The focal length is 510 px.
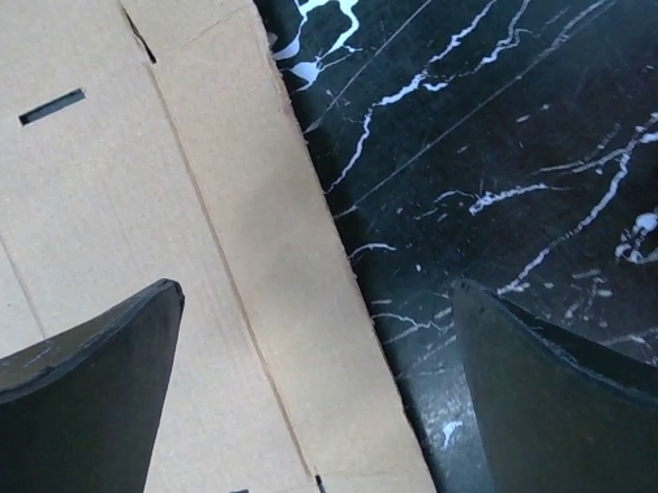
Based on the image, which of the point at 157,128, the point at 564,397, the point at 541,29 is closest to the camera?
the point at 564,397

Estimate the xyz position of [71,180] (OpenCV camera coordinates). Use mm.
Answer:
(-103, -27, 201)

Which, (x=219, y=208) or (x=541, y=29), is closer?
(x=541, y=29)

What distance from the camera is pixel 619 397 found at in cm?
6.8

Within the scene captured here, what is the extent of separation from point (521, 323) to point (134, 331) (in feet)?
0.269

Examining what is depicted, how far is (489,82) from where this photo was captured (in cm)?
17.5

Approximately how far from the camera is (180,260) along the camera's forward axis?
0.201 meters

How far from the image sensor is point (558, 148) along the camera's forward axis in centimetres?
17.6

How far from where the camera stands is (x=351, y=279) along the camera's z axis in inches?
7.63

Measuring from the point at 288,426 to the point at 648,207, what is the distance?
0.157 meters

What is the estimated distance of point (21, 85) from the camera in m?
0.195

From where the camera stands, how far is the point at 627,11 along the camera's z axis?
165 mm

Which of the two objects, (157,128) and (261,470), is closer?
(157,128)

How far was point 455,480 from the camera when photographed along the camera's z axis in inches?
8.09

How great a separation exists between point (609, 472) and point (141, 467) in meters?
0.094

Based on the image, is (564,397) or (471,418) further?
(471,418)

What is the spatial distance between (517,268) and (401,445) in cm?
8.3

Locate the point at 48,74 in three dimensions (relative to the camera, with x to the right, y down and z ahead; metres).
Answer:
(-0.109, -0.067, 0.193)

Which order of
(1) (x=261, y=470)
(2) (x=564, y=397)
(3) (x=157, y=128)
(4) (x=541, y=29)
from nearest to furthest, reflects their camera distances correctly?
(2) (x=564, y=397), (4) (x=541, y=29), (3) (x=157, y=128), (1) (x=261, y=470)

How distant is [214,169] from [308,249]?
1.84 inches

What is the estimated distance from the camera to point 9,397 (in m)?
0.068

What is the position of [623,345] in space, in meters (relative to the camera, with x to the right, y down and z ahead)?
(0.107, 0.036, 0.187)

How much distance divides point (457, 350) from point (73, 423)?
14.4 centimetres
